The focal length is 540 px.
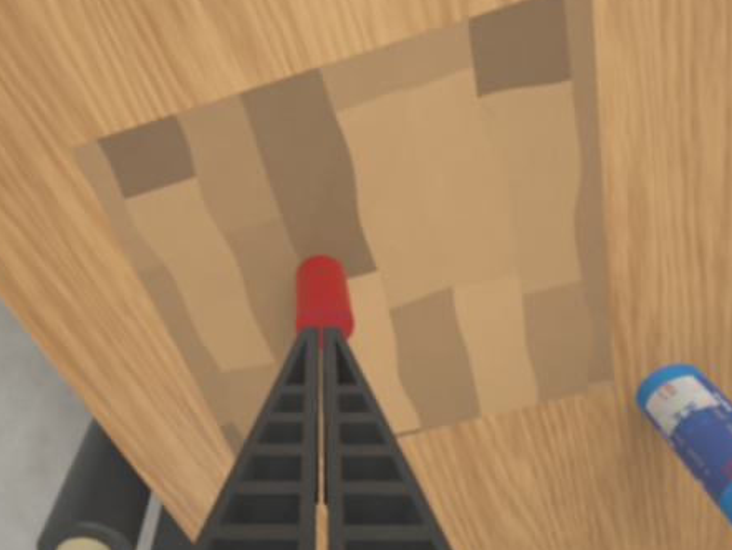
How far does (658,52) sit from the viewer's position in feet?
1.124

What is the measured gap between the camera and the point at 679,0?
32.9cm

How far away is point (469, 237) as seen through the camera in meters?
0.391

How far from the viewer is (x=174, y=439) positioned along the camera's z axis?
18.01 inches

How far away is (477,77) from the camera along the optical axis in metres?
0.334

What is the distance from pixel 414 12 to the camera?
0.311 m

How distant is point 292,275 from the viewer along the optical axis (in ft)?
1.275

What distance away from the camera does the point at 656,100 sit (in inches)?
14.10

